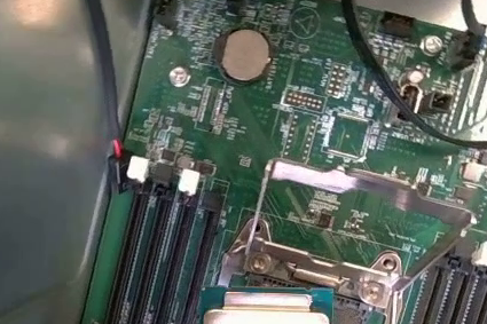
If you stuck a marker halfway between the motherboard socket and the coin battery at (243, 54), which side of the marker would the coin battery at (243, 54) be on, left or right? Left
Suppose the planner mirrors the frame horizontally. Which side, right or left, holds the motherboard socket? Left
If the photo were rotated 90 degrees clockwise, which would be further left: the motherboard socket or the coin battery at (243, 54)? The motherboard socket
